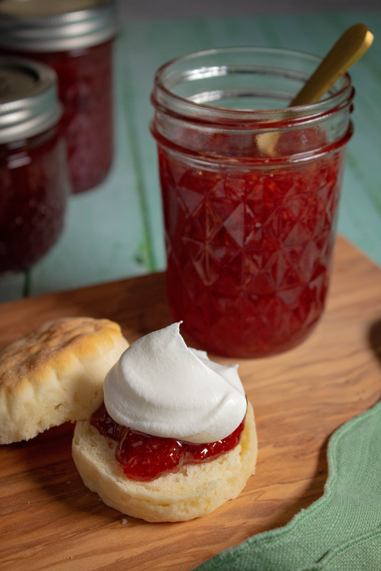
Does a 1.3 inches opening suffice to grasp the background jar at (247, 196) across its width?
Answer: No.
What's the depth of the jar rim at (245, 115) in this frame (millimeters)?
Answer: 300 millimeters.
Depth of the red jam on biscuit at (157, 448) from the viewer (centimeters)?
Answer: 28.7 centimeters.
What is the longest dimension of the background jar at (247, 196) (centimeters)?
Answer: 11.0 centimeters.
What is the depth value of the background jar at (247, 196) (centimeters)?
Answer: 31.4 centimeters.
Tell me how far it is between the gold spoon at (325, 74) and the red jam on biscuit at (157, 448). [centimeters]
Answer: 13.8 centimeters.
